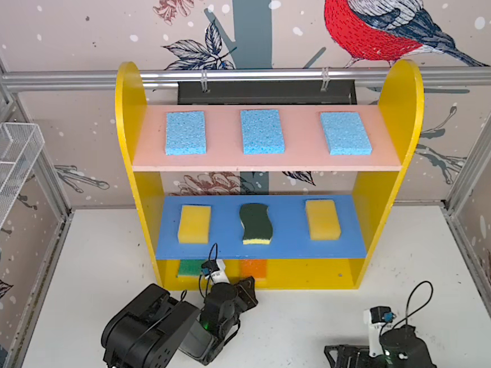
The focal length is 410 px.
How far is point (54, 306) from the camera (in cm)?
102.6
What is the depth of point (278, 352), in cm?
93.0
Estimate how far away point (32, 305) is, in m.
1.08
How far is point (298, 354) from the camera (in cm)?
93.1
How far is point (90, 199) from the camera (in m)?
1.26
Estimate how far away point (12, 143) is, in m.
0.94
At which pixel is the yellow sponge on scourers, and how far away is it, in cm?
(324, 221), 97.7 cm
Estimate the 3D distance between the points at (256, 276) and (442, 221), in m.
0.60
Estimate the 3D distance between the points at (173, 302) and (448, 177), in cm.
95.6
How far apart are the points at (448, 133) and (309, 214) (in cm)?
45.6
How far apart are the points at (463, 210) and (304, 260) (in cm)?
55.1
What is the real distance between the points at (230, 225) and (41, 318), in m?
0.52
